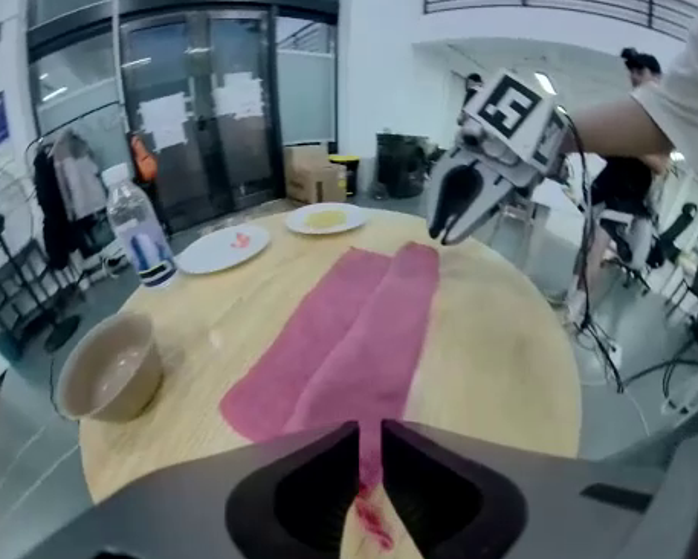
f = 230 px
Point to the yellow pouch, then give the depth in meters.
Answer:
no yellow pouch in view
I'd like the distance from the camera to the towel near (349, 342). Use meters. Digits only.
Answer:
0.21
